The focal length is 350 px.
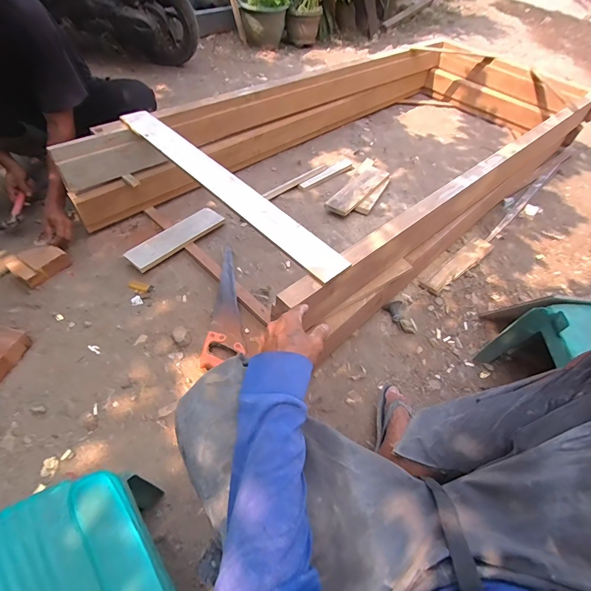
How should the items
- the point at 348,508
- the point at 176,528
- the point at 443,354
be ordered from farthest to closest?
the point at 443,354 → the point at 176,528 → the point at 348,508

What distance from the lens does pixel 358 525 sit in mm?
437

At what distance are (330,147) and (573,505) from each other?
1.447 m

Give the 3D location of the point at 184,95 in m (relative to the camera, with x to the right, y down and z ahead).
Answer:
(-0.546, -0.981, 1.735)

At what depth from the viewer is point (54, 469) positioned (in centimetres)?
74.5

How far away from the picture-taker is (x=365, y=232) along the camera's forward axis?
1.271 meters

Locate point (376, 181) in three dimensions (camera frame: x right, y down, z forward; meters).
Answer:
(0.319, -0.448, 1.383)

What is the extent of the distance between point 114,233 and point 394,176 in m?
1.082

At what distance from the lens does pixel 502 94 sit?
166.2cm

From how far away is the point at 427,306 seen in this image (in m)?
1.064

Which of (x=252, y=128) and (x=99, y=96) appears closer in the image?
(x=99, y=96)

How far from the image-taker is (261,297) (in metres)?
1.042

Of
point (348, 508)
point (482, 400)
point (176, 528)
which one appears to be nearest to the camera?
point (348, 508)

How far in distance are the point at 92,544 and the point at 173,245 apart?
85.0 centimetres

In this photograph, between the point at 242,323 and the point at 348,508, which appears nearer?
the point at 348,508

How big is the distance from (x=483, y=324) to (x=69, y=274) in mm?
1227

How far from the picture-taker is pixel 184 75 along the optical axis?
6.015 feet

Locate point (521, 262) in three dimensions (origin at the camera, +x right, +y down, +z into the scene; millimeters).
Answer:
(770, -111, 1199)

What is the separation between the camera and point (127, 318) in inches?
38.75

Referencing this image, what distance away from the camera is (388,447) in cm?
67.3

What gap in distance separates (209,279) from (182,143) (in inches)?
15.38

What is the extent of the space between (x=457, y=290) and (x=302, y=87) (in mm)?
949

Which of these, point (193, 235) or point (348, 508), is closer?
point (348, 508)
